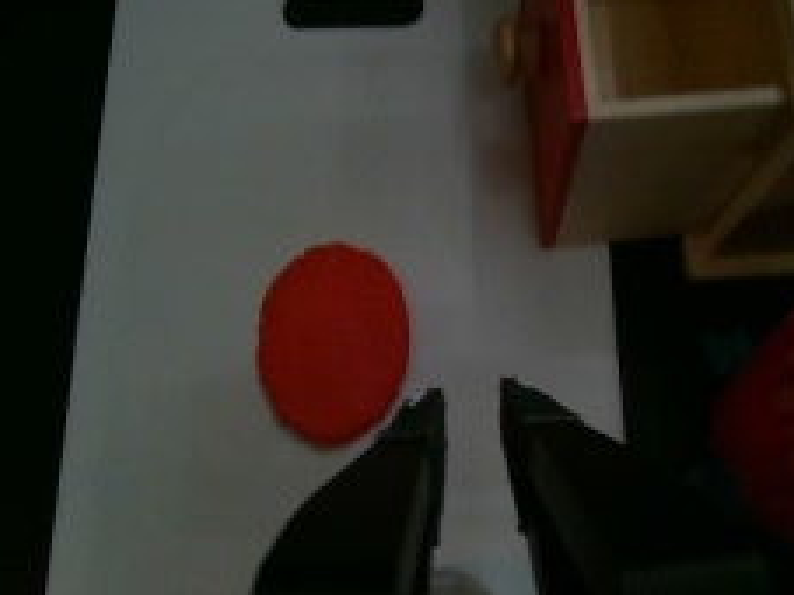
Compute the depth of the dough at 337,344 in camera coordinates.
Roughly 23.8 cm

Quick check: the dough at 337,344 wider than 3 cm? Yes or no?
Yes

